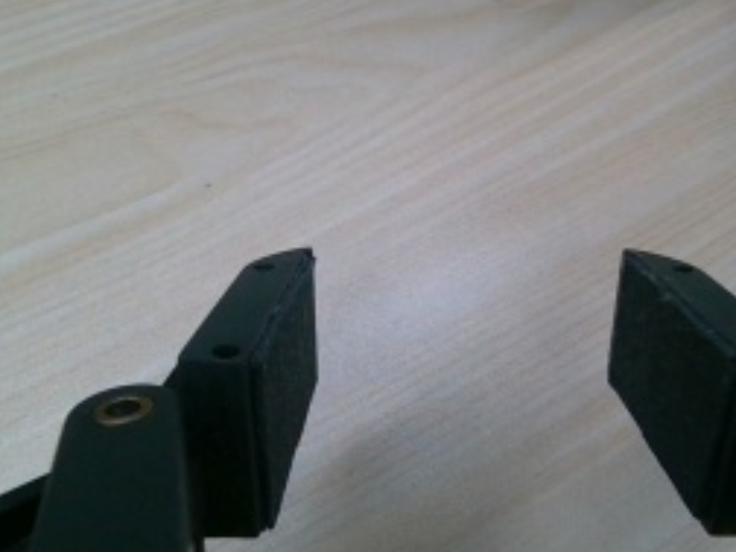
Need to know if the spot at pixel x=103, y=173 is further from the camera than the spot at pixel x=381, y=24.
Answer: nope
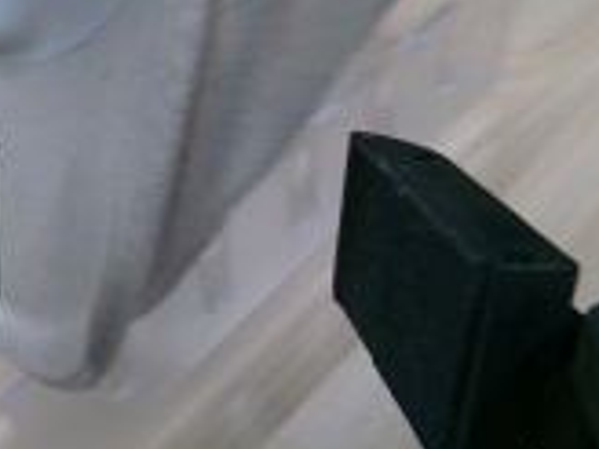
Need to know if the spot at pixel x=1, y=439 is further from the camera than the spot at pixel x=472, y=136.
Answer: nope
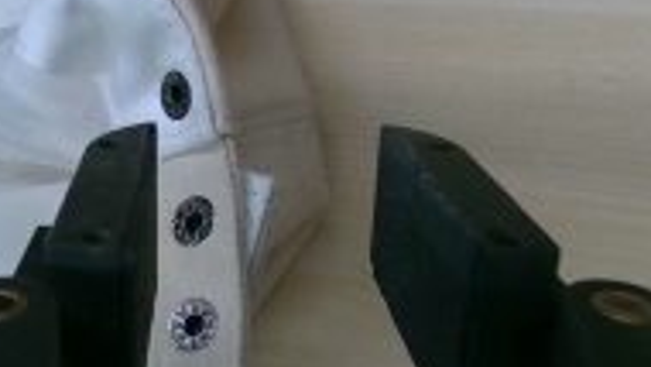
Need to know if the spot at pixel x=443, y=258 is further from the camera than the spot at pixel x=608, y=258.
Answer: nope
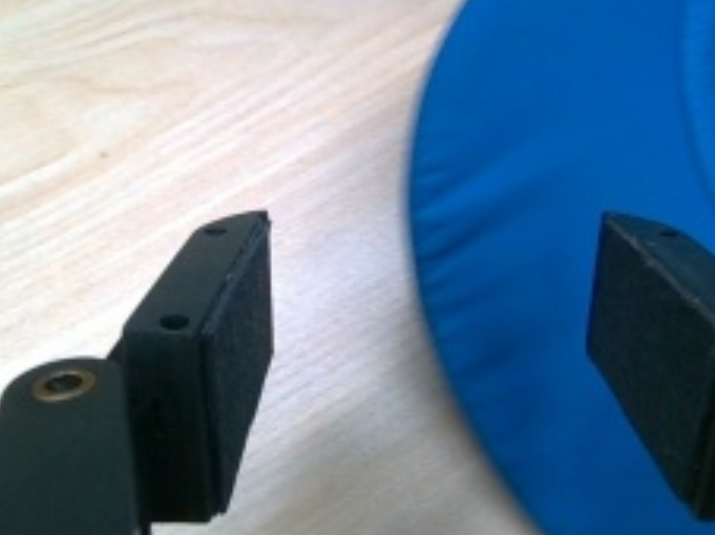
Need to know if the spot at pixel x=244, y=294 is further from the camera than the spot at pixel x=310, y=363.
Answer: nope
